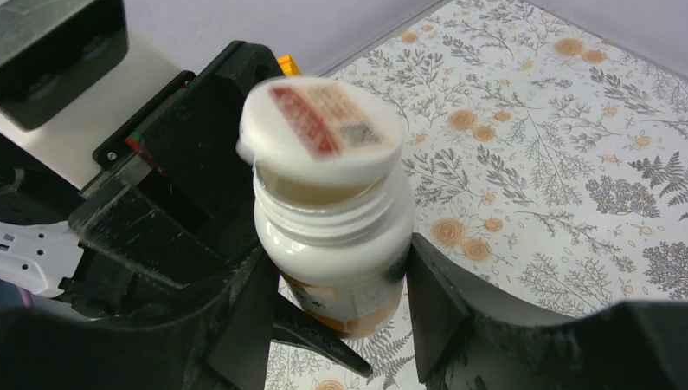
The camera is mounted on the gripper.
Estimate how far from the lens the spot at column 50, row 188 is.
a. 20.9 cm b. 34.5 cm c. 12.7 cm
a. 20.9 cm
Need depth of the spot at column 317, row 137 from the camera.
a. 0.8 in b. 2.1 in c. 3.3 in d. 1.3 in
c. 3.3 in
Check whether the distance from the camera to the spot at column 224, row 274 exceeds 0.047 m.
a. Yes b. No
a. Yes
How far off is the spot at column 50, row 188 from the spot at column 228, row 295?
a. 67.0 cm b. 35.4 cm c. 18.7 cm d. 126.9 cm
c. 18.7 cm
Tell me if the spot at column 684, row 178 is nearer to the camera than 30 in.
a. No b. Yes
b. Yes
